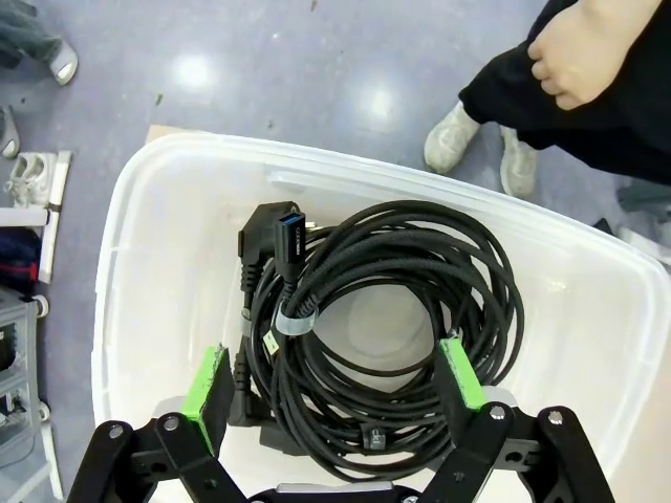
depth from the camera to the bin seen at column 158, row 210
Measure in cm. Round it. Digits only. 20
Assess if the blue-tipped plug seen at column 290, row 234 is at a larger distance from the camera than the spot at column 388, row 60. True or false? False
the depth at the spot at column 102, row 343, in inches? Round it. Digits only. 7
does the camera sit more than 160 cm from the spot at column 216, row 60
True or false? False
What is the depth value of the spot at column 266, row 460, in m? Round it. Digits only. 0.30
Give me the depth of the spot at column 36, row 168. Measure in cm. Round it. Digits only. 112
